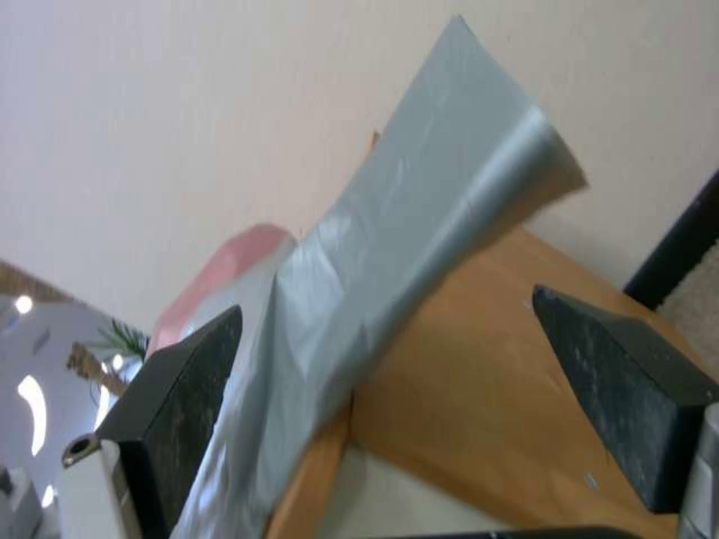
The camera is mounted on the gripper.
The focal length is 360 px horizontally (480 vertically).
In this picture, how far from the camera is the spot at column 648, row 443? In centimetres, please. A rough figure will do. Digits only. 8
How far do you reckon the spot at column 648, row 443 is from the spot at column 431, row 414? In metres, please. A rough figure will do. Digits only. 0.12
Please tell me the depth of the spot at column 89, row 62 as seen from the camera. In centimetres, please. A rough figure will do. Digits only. 46
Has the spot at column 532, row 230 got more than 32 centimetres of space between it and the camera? Yep
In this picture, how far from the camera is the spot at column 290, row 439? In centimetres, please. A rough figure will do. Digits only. 18
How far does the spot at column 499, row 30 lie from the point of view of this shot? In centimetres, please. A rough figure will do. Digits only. 42
